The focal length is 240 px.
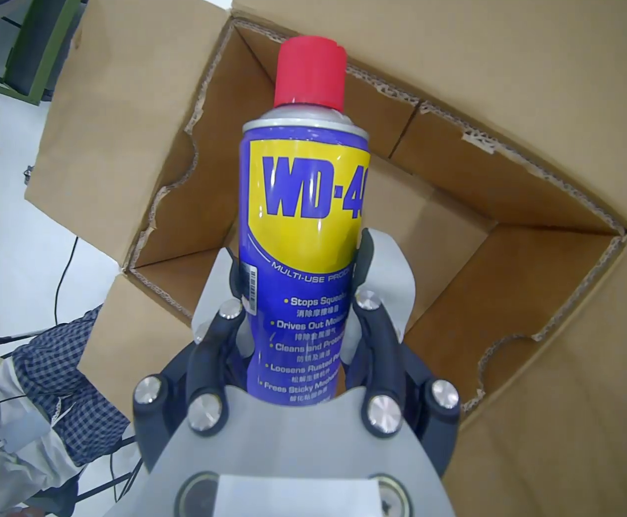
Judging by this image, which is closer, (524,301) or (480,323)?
(524,301)

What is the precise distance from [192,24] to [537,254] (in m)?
0.322

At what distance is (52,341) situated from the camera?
22.28 inches

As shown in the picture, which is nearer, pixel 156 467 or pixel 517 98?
pixel 156 467

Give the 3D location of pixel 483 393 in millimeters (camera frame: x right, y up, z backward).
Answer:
(123, -98, -170)

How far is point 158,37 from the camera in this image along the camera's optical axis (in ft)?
0.502

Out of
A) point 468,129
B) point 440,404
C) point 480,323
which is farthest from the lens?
point 480,323

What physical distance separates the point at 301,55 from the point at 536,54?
0.422 ft

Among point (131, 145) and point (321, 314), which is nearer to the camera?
point (321, 314)

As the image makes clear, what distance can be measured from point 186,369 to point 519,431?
0.204 m

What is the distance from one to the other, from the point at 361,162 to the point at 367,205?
0.698ft

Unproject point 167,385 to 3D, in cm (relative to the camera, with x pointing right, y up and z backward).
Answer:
(-4.4, -3.8, -6.8)

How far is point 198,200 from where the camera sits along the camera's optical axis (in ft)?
0.780

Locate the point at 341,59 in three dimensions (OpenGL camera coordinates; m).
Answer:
(0.012, 0.085, -0.095)

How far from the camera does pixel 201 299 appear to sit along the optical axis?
0.095 metres

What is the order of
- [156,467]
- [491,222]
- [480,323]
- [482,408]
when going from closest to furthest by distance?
[156,467]
[482,408]
[480,323]
[491,222]

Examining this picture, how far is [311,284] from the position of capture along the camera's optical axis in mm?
104

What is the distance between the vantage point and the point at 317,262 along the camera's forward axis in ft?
0.334

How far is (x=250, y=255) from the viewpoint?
107mm

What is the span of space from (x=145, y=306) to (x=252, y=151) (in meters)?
0.189

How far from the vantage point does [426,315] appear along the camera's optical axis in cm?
30.6

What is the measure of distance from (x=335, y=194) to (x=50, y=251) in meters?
1.783

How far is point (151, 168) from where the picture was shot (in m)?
0.179
